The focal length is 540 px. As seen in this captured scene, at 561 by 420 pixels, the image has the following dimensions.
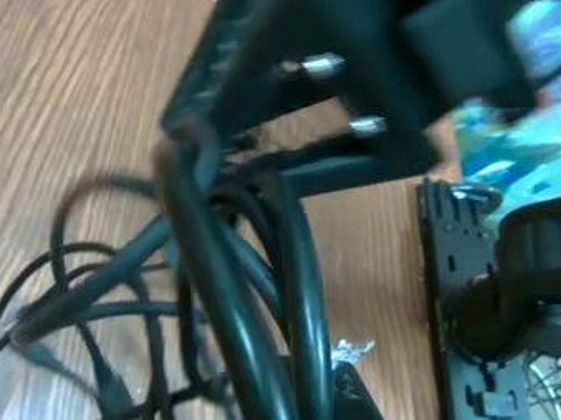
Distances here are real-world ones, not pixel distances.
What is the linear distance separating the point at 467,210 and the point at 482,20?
404 mm

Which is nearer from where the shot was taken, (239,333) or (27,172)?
(239,333)

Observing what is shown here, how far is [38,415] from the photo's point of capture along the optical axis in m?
0.337

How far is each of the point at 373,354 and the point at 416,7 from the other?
34.1cm

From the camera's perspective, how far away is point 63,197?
0.409 meters

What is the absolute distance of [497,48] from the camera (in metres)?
0.123

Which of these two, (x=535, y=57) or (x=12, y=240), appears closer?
(x=12, y=240)

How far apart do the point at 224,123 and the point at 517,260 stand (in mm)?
255

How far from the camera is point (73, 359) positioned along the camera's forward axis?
0.357 m

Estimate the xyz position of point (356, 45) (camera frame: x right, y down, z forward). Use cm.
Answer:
(1.8, -3.8, 12.2)

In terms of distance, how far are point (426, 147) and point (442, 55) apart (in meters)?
0.028

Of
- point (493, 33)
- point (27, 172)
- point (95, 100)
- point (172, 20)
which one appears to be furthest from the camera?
point (172, 20)

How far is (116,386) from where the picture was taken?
1.171ft

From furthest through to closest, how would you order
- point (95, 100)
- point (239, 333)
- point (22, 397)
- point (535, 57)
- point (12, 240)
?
1. point (535, 57)
2. point (95, 100)
3. point (12, 240)
4. point (22, 397)
5. point (239, 333)

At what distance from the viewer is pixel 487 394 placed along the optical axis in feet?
1.293

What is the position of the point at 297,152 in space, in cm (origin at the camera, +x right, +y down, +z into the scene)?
(0.5, -1.7, 15.9)

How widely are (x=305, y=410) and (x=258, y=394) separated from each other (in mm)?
13

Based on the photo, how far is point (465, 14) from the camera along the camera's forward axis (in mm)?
117

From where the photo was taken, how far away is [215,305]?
3.02 inches

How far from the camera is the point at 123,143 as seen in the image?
0.448 m

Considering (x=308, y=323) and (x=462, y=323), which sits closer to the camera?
(x=308, y=323)

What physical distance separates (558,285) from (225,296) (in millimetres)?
286

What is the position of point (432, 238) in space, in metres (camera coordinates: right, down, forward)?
(0.135, 0.025, 0.468)
